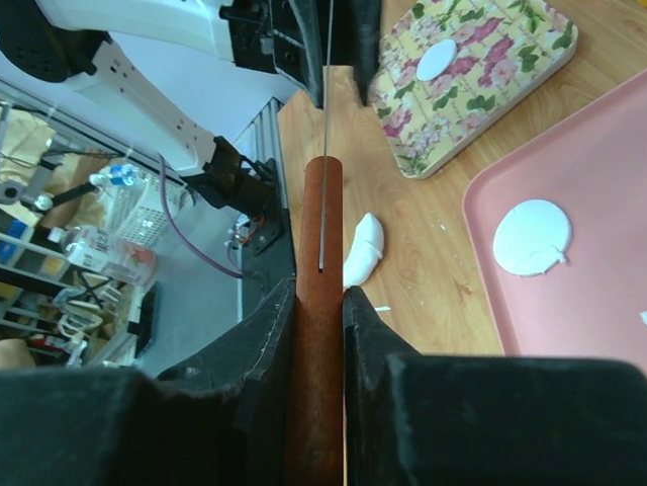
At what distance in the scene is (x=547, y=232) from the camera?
34.0 centimetres

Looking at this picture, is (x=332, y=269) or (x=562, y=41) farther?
(x=562, y=41)

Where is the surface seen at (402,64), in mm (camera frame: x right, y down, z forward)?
(111, -249, 600)

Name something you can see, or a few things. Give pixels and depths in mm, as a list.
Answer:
- handle [318,233]: 141 mm

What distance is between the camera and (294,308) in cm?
12.4

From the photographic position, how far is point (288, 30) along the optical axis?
27.0 cm

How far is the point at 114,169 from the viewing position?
1.279 meters

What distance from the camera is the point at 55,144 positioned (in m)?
0.922

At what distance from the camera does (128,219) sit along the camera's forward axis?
1.061 m

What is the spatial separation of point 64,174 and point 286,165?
2.889ft

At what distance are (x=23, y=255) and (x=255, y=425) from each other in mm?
4889

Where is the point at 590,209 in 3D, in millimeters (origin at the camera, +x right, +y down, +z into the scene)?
(205, -26, 322)

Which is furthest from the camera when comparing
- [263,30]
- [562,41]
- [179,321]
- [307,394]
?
[179,321]

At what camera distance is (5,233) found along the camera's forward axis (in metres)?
3.907

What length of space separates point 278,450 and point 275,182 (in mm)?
676

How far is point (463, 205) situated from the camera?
1.322ft

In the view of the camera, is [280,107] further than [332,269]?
Yes

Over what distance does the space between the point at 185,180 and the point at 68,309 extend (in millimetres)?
3029
